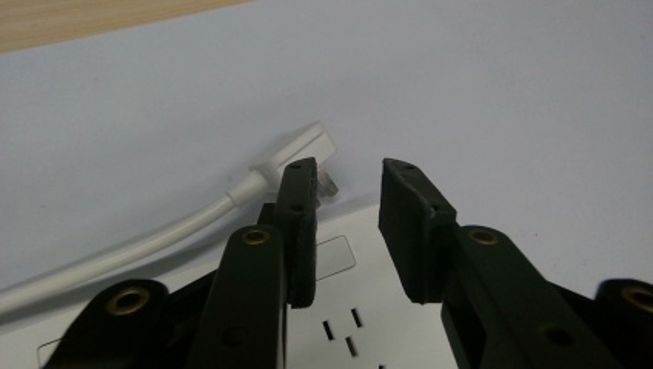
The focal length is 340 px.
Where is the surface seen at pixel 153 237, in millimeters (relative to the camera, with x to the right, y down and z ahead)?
(-72, 22, 138)

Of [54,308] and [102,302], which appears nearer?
[102,302]

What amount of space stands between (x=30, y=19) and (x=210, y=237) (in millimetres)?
188

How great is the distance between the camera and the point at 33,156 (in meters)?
0.160

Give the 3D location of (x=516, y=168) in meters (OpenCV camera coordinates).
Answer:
(0.117, -0.010, 0.204)

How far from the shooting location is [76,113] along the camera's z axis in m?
0.171

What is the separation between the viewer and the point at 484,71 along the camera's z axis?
0.748ft

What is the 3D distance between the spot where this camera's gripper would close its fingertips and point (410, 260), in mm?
30

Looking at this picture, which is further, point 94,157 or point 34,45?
point 34,45

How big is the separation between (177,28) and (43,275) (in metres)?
0.148

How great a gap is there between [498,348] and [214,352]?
0.046m

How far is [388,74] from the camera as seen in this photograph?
21.3cm

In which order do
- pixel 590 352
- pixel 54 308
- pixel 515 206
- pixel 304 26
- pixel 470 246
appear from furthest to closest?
1. pixel 304 26
2. pixel 515 206
3. pixel 54 308
4. pixel 470 246
5. pixel 590 352

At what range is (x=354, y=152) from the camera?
19.0 cm

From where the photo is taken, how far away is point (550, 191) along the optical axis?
0.203m

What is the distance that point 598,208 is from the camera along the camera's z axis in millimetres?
204

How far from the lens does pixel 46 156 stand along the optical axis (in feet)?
0.528

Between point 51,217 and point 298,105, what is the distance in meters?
0.132

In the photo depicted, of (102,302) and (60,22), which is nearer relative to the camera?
(102,302)

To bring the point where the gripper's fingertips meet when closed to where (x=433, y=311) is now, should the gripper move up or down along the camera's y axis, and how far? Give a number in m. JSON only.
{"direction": "down", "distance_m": 0.046}

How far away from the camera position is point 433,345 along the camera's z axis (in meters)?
0.137

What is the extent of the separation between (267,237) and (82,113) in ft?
0.513

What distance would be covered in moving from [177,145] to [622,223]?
0.869 ft

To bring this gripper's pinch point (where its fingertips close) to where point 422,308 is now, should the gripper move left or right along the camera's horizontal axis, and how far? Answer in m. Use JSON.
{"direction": "right", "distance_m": 0.031}

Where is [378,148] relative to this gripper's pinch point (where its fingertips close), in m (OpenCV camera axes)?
(0.020, -0.029, 0.080)

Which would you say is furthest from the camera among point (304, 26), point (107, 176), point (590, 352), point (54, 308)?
point (304, 26)

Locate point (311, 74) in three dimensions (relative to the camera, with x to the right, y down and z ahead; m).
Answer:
(-0.009, -0.067, 0.203)
